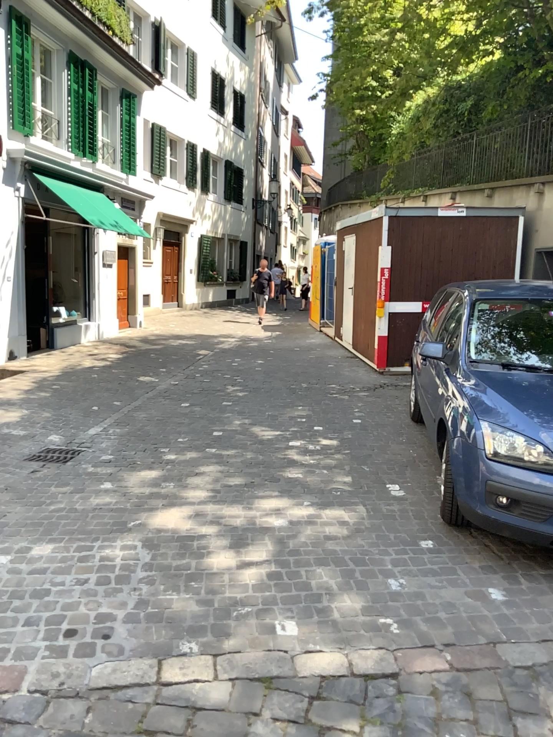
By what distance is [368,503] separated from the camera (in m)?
4.05

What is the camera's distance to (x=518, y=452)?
10.7 feet

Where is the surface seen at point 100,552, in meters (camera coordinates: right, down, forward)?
(-0.95, 1.00, 3.29)

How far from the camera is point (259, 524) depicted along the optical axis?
3691mm

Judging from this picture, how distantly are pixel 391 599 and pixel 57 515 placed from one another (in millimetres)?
2103

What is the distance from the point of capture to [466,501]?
3285 mm

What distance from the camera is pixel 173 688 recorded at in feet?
7.41

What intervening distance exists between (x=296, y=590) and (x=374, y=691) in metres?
0.73

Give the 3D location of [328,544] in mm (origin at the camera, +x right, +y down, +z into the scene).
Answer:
(284, 997, 3434)

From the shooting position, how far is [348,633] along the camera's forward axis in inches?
104

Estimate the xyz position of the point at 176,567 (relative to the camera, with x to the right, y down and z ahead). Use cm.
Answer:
(-52, 103, 314)

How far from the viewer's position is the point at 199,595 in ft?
9.45

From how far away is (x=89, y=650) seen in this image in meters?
2.46

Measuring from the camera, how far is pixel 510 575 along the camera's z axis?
10.3ft

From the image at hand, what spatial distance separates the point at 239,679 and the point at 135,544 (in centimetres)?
127
